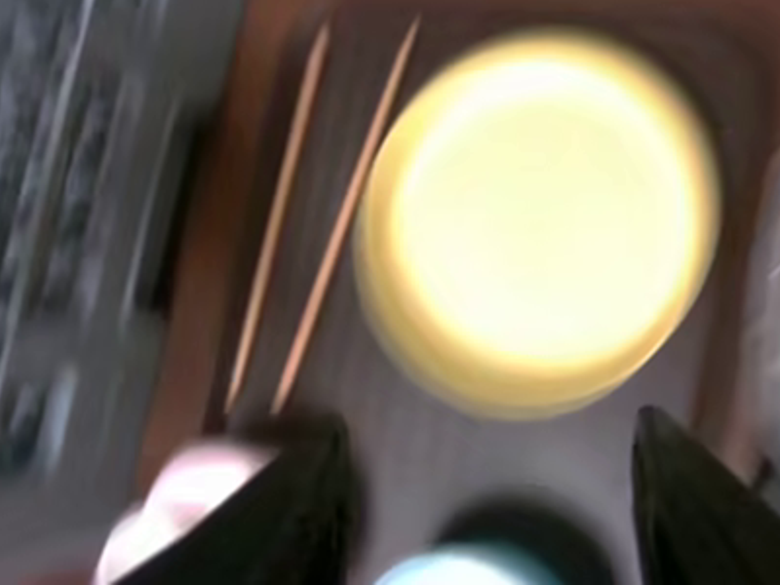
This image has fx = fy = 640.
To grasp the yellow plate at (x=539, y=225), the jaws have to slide right.
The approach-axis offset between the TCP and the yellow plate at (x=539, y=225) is 9.3 in.
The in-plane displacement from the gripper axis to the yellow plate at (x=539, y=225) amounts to 1.2 in to the right and 2.6 in down.
